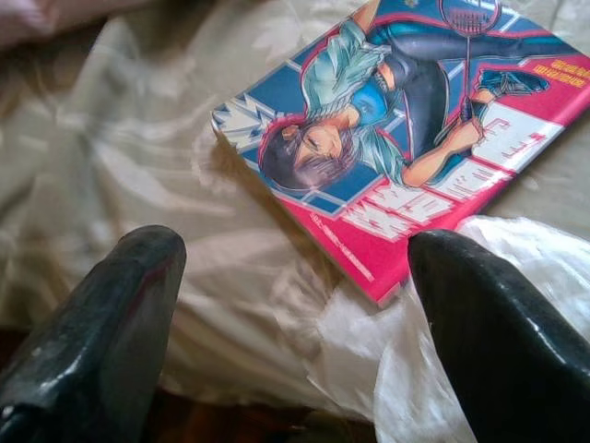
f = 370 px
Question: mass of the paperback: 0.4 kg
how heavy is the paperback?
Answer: it's 0.4 kg.

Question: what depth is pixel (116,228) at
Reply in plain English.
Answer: That's 0.25 m.

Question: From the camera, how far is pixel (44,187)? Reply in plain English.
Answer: 0.25 m, roughly.

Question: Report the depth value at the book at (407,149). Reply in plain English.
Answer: Looks like 0.22 m.

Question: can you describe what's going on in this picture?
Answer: a glossy, colorful paperback with an illustrated cover is lying on a shiny beige fabric surface, with some crumpled white material beside it. two dark gripper fingers reach in from the bottom corners.

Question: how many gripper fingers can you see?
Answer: there are two.

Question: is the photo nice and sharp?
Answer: no, it's a bit soft and grainy.

